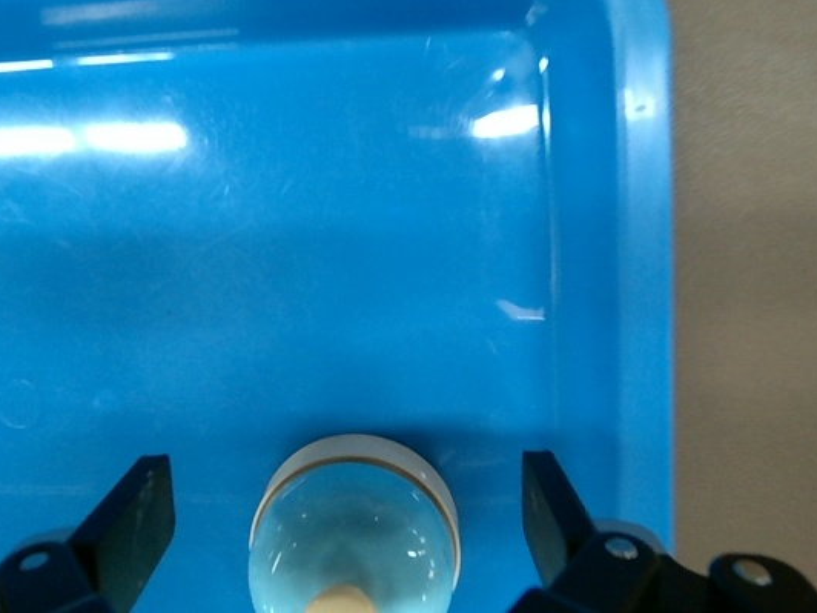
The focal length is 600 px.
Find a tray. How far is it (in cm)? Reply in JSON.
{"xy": [613, 183], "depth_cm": 14.6}
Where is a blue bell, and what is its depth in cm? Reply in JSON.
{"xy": [352, 541], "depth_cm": 15.3}
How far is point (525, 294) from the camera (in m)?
0.175
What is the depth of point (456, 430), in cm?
18.1
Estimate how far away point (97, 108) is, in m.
0.178
